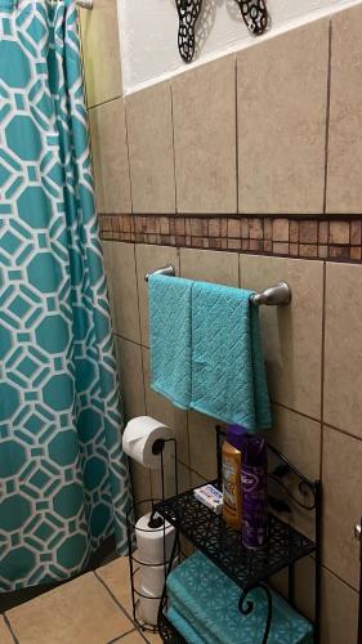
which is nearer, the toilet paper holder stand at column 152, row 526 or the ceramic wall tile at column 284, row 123 the ceramic wall tile
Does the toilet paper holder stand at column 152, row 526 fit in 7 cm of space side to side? no
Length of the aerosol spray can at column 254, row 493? 23 cm
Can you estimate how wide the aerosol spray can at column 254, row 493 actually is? 5 cm
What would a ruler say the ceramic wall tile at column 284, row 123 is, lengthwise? 35 cm
